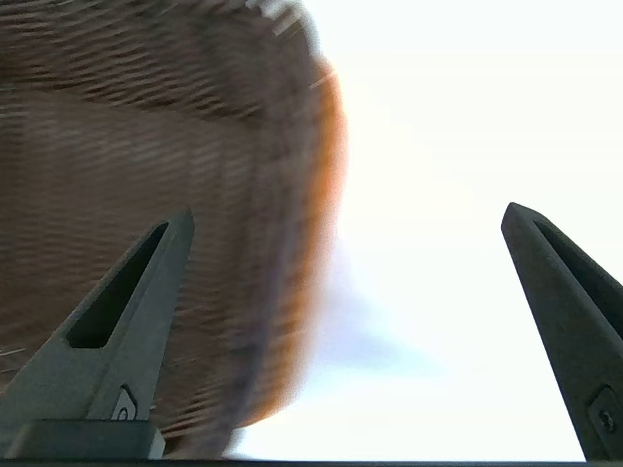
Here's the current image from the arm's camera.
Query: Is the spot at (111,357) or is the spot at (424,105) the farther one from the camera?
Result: spot at (424,105)
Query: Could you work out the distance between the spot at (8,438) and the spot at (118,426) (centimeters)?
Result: 1.7
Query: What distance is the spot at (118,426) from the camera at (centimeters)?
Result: 6.2
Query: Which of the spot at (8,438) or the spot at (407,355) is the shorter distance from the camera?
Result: spot at (8,438)
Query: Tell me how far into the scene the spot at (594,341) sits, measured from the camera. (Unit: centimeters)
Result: 8.5
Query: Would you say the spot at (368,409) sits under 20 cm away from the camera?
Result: no
